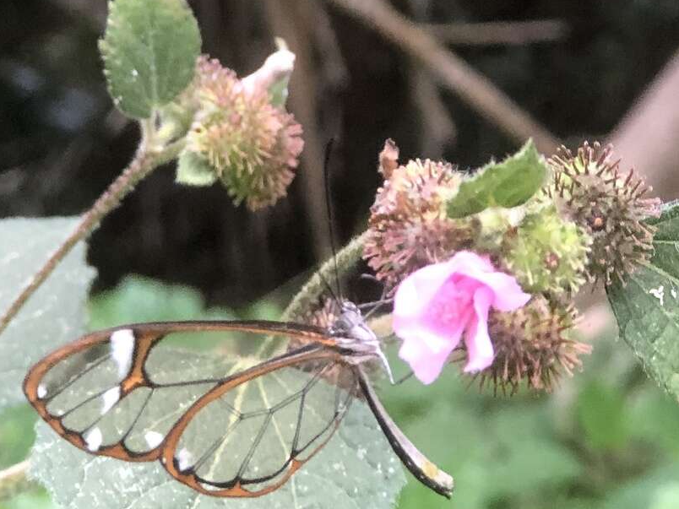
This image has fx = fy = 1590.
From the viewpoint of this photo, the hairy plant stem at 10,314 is 13.6cm away.
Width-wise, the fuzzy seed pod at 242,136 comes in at 1.1cm.
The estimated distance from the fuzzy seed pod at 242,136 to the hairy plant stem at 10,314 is 2.5cm.
